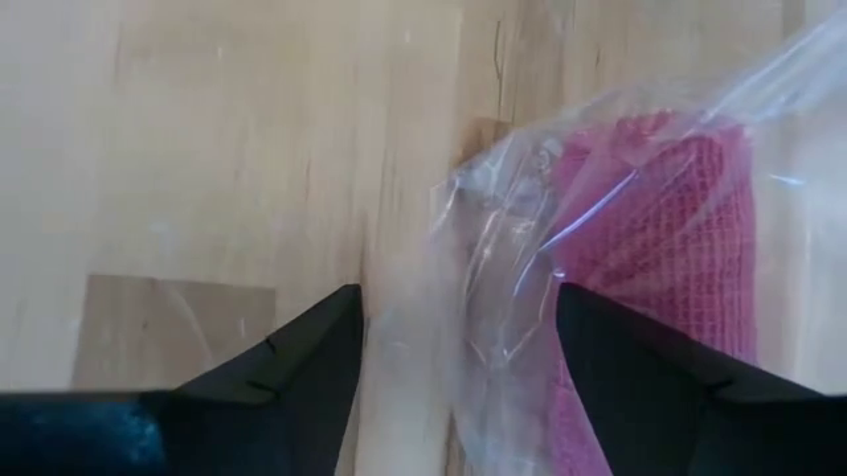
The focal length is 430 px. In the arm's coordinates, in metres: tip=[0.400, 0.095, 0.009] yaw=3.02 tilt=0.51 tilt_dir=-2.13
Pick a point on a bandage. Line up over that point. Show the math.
Bandage: at (662, 226)
Going straight down, the gripper lands at: (450, 306)
Error right in the picture ~ 0.050 m
Error up in the picture ~ 0.021 m
Picture right, in the arm's axes = (cos(yaw), sin(yaw)) = (cos(3.02), sin(3.02)) = (-0.993, 0.121)
Picture up, in the arm's axes = (-sin(yaw), cos(yaw)) = (-0.121, -0.993)
Move = error right * picture right + error up * picture up = 0.050 * (-0.993, 0.121) + 0.021 * (-0.121, -0.993) = (-0.052, -0.015) m
New position = tip + move = (0.400, 0.095) + (-0.052, -0.015) = (0.348, 0.080) m
Distance to move = sqrt((-0.052)**2 + (-0.015)**2) = 0.054 m
Lined up already (within 0.02 m)? 0.054 >= 0.02, so no
